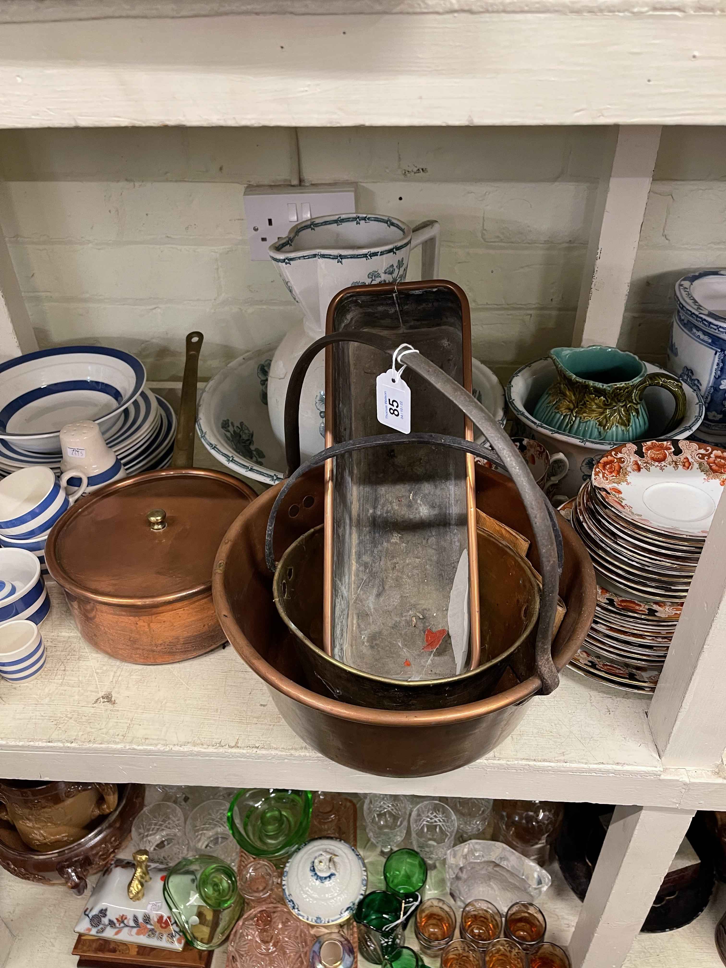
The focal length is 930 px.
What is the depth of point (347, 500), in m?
1.023
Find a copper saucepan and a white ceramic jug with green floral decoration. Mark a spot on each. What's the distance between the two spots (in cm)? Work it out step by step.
Copper saucepan: at (150, 550), depth ≈ 102.9 cm
White ceramic jug with green floral decoration: at (325, 277), depth ≈ 100.4 cm
Gap across the image ≈ 35.4 cm
Depth gap = 102.9 - 100.4 = 2.5 cm
Total distance = √(gap across the image² + depth gap²) = √(35.4² + 2.5²) = 35.5 cm
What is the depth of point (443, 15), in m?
0.657
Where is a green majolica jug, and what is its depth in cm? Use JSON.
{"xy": [604, 395], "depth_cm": 111.4}
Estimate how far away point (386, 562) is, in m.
1.036
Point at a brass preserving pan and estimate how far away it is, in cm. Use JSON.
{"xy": [357, 722], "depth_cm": 81.2}
